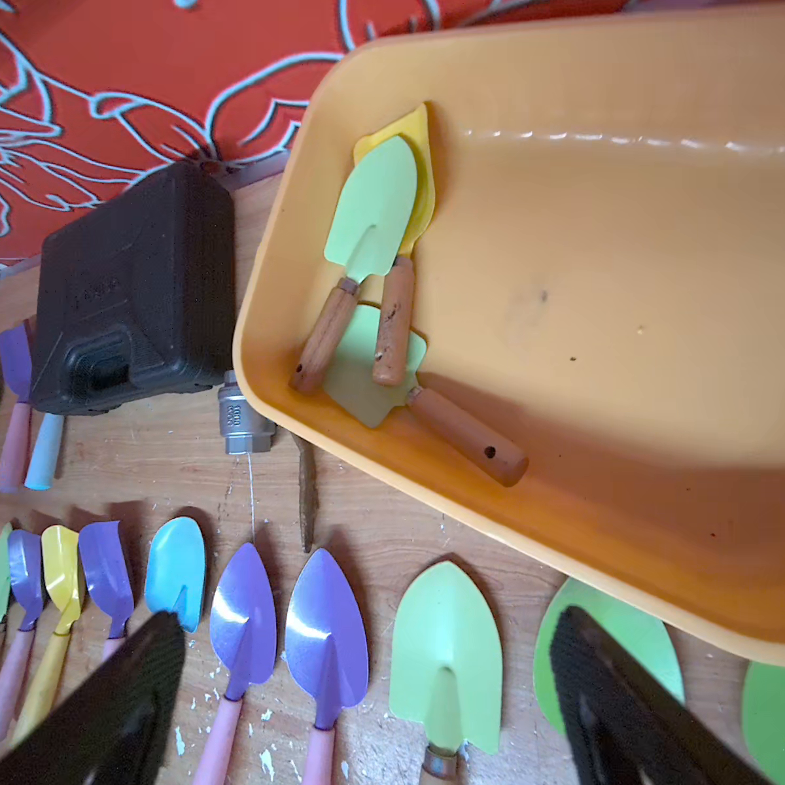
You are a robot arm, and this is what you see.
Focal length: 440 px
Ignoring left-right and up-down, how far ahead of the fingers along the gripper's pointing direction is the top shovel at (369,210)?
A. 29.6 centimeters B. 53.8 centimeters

A

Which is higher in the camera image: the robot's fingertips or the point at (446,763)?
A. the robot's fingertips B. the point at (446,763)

A

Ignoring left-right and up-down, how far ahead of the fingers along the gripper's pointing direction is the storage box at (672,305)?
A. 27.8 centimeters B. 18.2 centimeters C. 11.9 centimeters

B

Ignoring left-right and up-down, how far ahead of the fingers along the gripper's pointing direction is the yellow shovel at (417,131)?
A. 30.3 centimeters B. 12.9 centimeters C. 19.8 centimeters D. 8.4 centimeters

A

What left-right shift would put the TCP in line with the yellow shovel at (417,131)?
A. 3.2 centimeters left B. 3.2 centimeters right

B

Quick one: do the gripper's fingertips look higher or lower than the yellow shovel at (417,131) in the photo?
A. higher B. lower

B

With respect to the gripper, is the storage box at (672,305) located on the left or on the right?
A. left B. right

B

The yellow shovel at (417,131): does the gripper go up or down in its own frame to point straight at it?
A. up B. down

A

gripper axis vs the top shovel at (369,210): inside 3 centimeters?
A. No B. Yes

A

